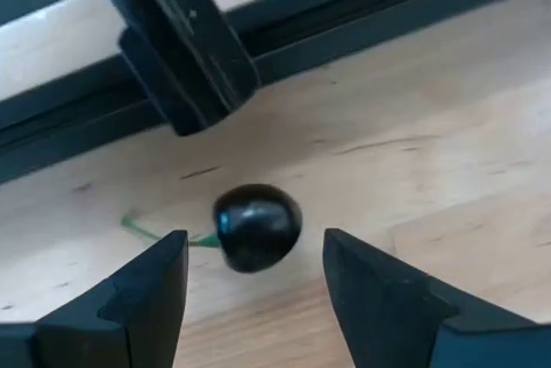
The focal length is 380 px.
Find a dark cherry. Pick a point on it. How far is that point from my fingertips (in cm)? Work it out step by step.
Where the fingertips would meet: pixel (261, 245), depth ≈ 10.9 cm
Dark cherry: pixel (257, 214), depth ≈ 10.2 cm
Forward = object depth - fingertip depth = 10.2 - 10.9 = -0.7 cm
Right of the fingertips ≈ -0.2 cm
Down from the fingertips ≈ -0.9 cm
Distance = √(forward² + right² + down²) = √((-0.7)² + (-0.2)² + (-0.9)²) = 1.2 cm
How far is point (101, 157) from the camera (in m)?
0.12
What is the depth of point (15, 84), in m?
0.12
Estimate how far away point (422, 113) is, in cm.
11.2
